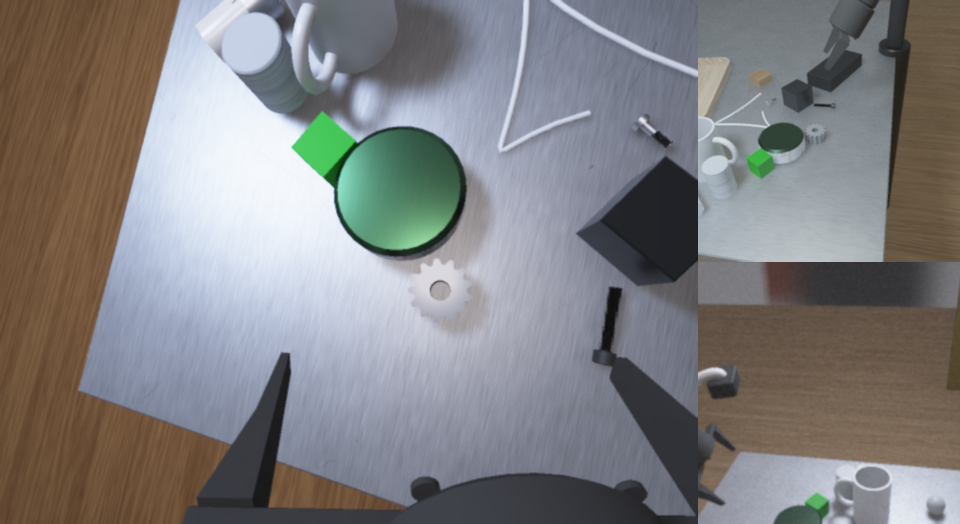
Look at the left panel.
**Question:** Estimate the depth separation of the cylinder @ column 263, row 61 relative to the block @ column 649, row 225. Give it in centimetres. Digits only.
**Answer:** 4.4

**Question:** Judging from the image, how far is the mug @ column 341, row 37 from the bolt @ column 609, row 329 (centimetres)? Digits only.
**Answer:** 24.7

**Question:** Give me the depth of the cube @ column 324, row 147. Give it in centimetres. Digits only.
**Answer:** 29.0

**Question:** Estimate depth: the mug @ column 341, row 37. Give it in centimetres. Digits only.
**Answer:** 28.2

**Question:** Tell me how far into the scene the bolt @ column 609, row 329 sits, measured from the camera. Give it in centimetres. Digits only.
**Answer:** 26.4

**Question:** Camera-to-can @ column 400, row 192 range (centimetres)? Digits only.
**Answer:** 27.3

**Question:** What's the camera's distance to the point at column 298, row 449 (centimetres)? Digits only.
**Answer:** 30.7

